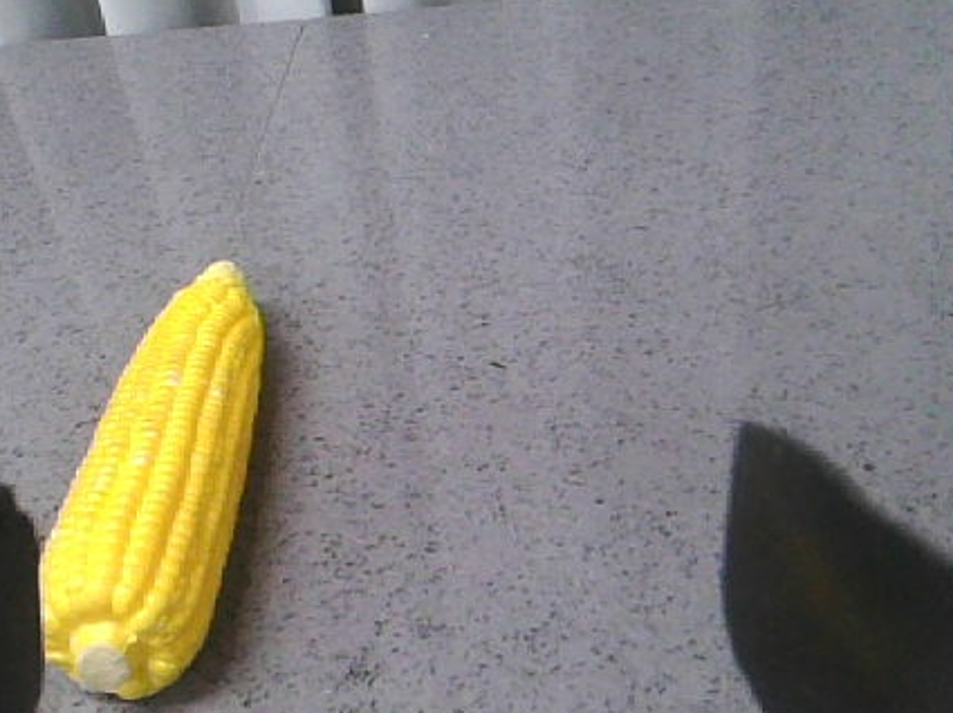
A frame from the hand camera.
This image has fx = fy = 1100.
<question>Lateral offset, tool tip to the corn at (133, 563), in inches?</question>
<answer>Lining my fingers up with the corn at (133, 563) takes a sideways move of 2.5in left.</answer>
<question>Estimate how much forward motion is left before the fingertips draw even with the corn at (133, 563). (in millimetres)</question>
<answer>Projected onto the approach axis, the distance from the fingertips to the corn at (133, 563) comes to 142mm.</answer>
